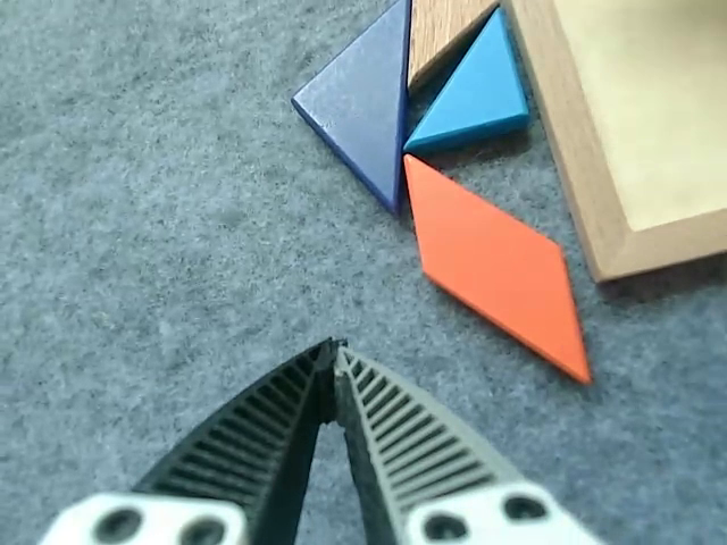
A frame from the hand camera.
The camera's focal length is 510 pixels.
Judging by depth only, is the grey tabletop at <149, 227> nearer to the viewer than the dark blue triangle at <364, 108>?
No.
Compute the norm of the vector from the orange parallelogram at <494, 267> to the grey tabletop at <149, 227>.
~4.3 in.
How far away from the viewer does the wood-coloured triangle at <443, 27> sit?
~5.7 in.
Check whether the orange parallelogram at <494, 267> lies at a greater depth than point <50, 165>.
No.
